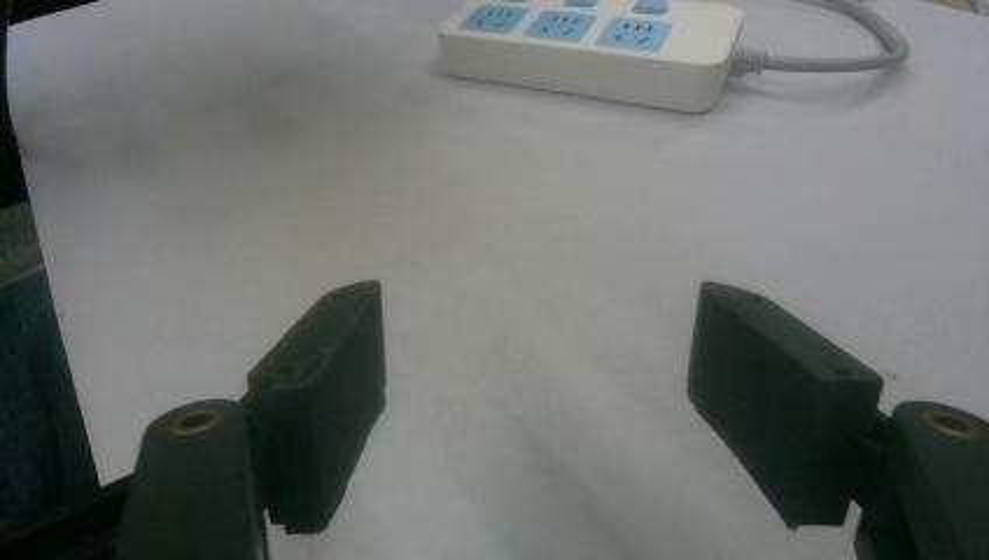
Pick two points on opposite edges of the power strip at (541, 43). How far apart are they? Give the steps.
Real size ≈ 16.3 cm
Edge pixels: (439, 35), (732, 60)
Apparent size = sqrt((732 - 439)^2 + (60 - 35)^2) = 294 px
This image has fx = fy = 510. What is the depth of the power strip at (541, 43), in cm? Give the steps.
Distance = focal length * real size / apparent size = 510 * 16.3 / 294 = 28.3 cm
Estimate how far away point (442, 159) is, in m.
0.27
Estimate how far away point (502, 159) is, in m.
0.26
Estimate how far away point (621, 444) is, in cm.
16.4
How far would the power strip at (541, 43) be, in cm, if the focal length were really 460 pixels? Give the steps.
Distance = focal length * real size / apparent size = 460 * 16.3 / 294 = 25.5 cm
